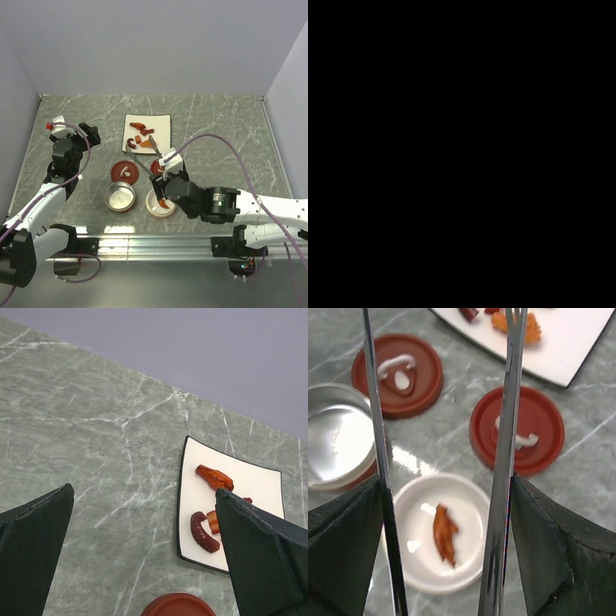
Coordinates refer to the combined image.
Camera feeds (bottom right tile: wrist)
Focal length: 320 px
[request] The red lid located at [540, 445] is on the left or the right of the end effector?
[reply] right
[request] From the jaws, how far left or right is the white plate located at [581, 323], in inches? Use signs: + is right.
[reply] +6.9
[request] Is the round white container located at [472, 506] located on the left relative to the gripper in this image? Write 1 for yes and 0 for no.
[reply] 0
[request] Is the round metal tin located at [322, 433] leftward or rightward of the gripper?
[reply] left
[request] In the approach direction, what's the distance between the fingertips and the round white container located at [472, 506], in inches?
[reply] 3.6
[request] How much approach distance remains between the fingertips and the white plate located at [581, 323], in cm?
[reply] 33.0
